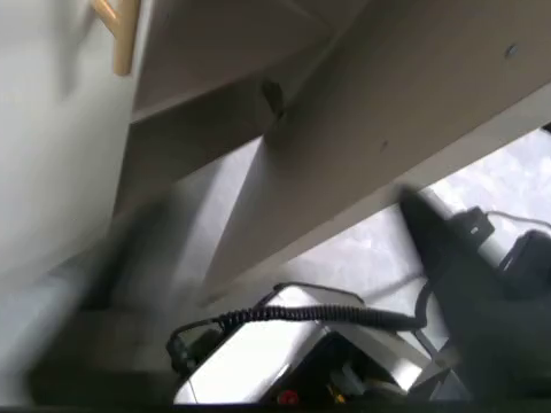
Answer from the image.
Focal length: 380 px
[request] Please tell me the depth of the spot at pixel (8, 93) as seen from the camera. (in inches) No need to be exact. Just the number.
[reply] 8
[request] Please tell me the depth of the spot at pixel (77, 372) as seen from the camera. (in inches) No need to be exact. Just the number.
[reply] 24
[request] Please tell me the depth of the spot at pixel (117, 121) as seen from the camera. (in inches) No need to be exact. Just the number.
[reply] 13
